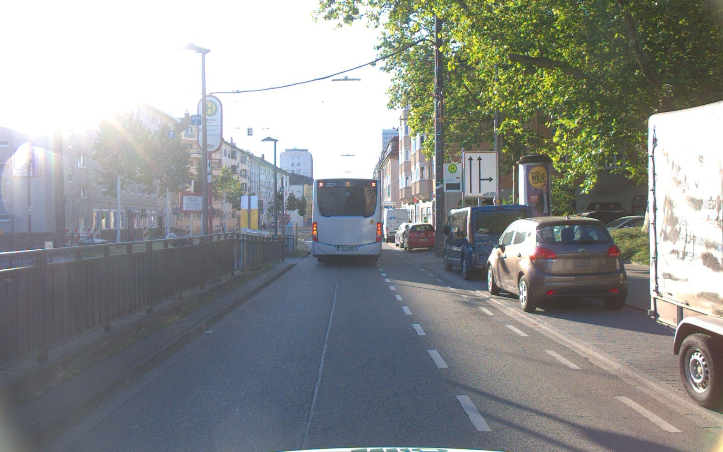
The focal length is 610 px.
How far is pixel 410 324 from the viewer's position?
31.1 feet

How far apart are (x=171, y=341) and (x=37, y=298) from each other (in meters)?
2.35

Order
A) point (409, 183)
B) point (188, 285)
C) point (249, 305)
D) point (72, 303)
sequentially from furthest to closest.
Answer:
point (409, 183) → point (249, 305) → point (188, 285) → point (72, 303)

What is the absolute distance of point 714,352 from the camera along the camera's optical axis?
5048 mm

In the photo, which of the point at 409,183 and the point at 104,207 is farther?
the point at 409,183

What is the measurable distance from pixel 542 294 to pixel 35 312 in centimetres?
777

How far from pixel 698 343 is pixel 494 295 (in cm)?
793

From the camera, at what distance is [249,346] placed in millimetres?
7733

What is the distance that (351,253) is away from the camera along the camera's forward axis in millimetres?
21523

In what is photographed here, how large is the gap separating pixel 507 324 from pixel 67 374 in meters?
6.37

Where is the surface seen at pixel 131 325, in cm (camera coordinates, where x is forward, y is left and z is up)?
(720, 279, -116)

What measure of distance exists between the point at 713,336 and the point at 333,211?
17.0 meters

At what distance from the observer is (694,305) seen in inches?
222

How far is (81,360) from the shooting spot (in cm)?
572

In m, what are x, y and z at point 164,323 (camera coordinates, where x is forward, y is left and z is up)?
(8.17, 2.73, -1.30)

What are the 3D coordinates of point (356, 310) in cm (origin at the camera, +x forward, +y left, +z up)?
(1113, 20, -153)

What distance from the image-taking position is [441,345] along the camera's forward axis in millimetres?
7823

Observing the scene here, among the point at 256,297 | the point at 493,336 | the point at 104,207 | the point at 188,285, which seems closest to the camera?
the point at 493,336

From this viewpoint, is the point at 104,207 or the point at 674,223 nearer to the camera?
the point at 674,223

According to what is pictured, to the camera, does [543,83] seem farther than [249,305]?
Yes

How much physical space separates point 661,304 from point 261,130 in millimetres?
27952

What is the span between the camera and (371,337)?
27.3ft

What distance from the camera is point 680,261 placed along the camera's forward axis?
19.0 ft
